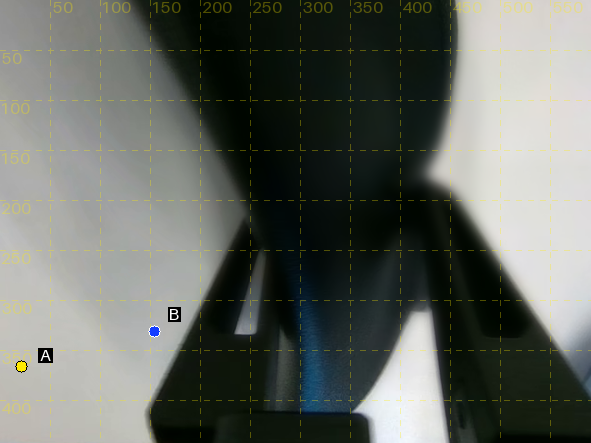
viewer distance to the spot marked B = 188 mm
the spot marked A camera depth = 182 mm
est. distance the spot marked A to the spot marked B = 53 mm
